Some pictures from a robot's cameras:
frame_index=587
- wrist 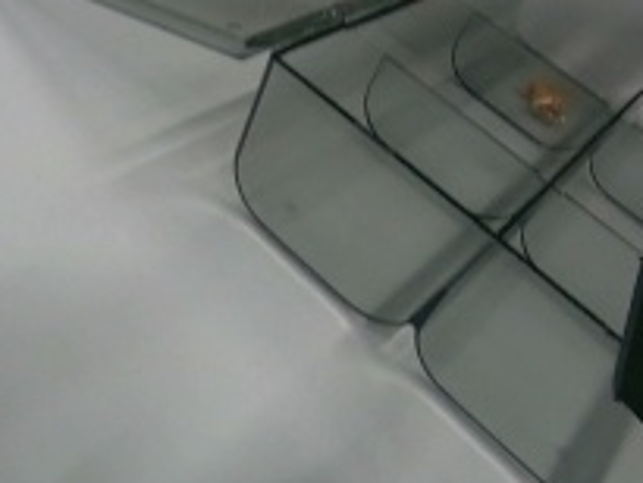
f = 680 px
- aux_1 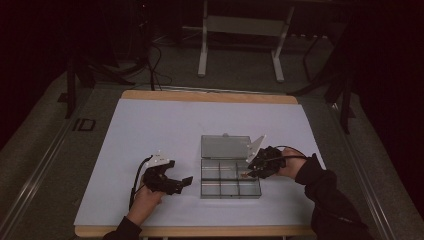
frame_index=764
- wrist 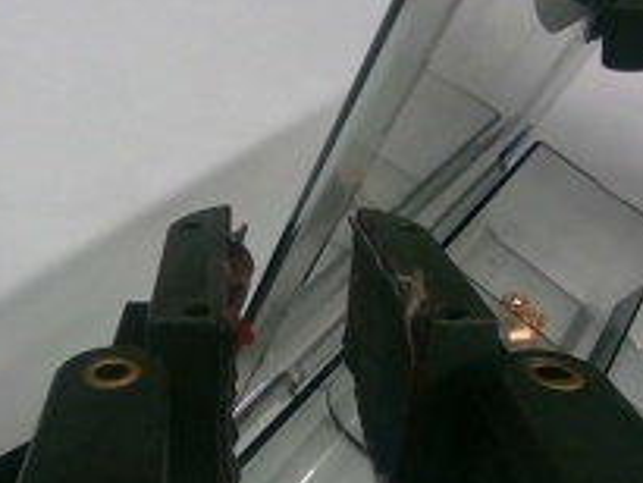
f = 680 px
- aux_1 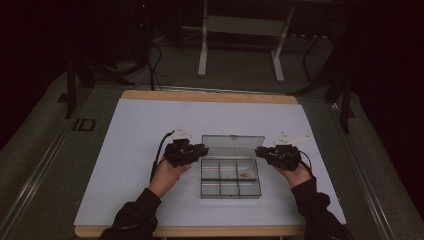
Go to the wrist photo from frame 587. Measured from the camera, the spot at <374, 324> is 17.1cm away.
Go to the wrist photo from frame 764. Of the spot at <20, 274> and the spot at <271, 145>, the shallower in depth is the spot at <20, 274>.
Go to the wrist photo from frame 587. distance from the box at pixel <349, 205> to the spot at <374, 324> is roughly 3.3cm
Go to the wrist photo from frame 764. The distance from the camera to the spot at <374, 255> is 9.1cm.
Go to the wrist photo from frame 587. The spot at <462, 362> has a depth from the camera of 15.7cm.
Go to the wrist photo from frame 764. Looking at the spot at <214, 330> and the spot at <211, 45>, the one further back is the spot at <211, 45>.
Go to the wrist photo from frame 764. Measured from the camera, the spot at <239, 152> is 26.0cm away.
